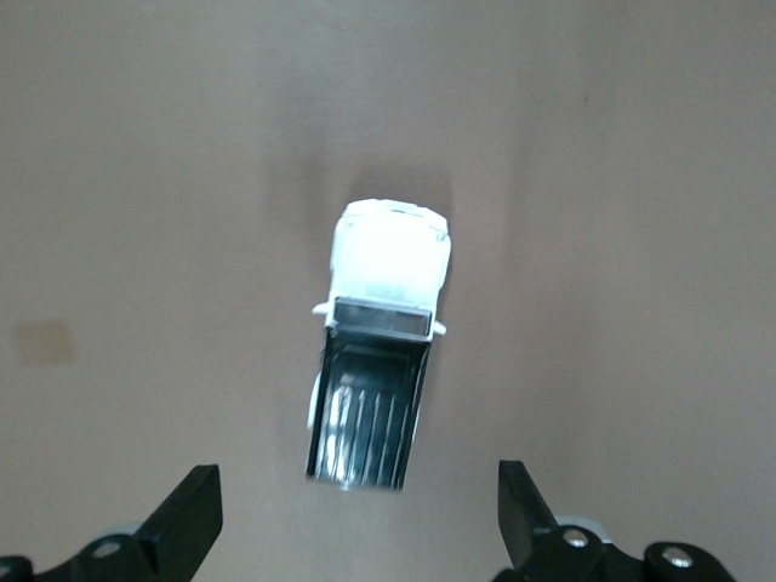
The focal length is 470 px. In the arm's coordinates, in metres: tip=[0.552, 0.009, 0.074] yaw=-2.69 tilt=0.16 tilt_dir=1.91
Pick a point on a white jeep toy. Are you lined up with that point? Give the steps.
White jeep toy: pixel (375, 364)
Spot straight below the gripper: (368, 426)
Offset right in the image ≈ 0.003 m
Offset up in the image ≈ 0.027 m
Image right, in the arm's axes = (cos(yaw), sin(yaw)) = (cos(-2.69), sin(-2.69)) = (-0.900, -0.436)
Image up, in the arm's axes = (-sin(yaw), cos(yaw)) = (0.436, -0.900)
Move = offset right * image right + offset up * image up = 0.003 * (-0.900, -0.436) + 0.027 * (0.436, -0.900) = (0.009, -0.026) m
Target = tip + move = (0.552, 0.009) + (0.009, -0.026) = (0.561, -0.017) m
Length of the move = sqrt(0.009^2 + (-0.026)^2) = 0.028 m
Lined up (within 0.02 m)? 0.028 >= 0.02, so no
